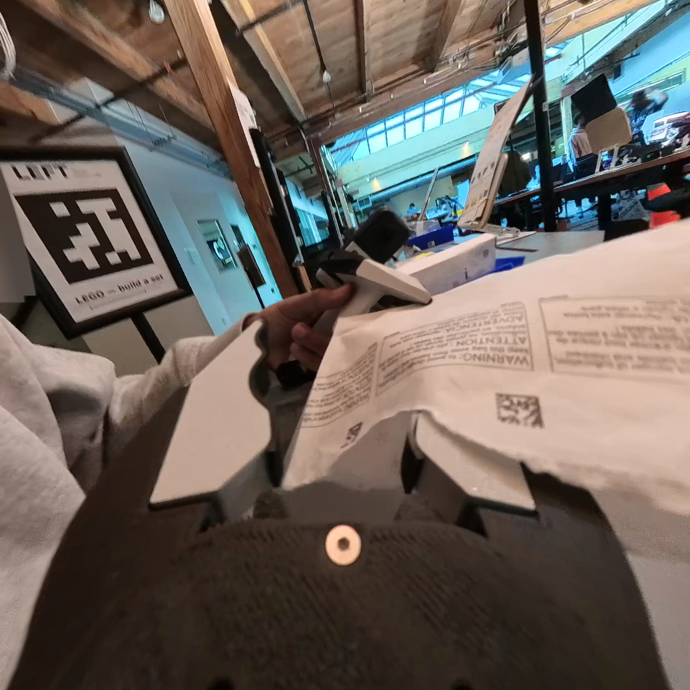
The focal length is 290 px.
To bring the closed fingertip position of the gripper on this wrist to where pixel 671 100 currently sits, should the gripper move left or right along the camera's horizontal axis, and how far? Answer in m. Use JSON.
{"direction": "right", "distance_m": 4.921}

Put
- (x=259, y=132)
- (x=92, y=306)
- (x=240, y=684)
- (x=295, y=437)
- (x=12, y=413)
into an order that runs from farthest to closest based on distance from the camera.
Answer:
(x=259, y=132)
(x=92, y=306)
(x=295, y=437)
(x=12, y=413)
(x=240, y=684)

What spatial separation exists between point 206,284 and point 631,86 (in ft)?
25.429

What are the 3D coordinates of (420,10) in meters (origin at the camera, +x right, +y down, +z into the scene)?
(1.013, -4.478, 3.876)

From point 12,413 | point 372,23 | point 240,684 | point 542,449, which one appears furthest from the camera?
point 372,23

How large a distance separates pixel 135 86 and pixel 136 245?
3.732m

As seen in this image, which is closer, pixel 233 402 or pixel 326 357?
pixel 233 402

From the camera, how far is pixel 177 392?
0.288 feet

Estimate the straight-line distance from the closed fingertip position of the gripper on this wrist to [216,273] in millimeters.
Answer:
4948

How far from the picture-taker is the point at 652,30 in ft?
14.613

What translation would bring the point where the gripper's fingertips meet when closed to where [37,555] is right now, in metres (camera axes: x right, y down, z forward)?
(-0.192, 0.146, 0.029)

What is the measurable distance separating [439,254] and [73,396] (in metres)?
0.506

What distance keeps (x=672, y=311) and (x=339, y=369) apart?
13.1 centimetres

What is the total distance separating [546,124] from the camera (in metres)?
1.225

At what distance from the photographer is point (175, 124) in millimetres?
4387

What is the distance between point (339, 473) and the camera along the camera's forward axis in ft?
0.415

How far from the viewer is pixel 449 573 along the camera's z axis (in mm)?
47

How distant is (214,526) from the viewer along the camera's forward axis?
0.200 ft

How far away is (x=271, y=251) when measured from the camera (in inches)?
72.93

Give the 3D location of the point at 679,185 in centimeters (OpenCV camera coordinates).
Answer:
(289.1, -137.3, 250.0)

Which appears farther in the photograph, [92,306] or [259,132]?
[259,132]

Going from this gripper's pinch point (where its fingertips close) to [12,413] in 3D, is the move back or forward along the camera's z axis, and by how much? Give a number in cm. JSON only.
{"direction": "forward", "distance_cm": 7.7}

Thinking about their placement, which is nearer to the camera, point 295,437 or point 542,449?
point 542,449

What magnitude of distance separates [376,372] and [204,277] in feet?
15.419

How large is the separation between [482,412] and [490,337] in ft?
0.148

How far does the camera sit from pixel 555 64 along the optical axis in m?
4.981

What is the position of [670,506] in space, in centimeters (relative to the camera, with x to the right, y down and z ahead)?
(7.4, 3.7, 6.5)
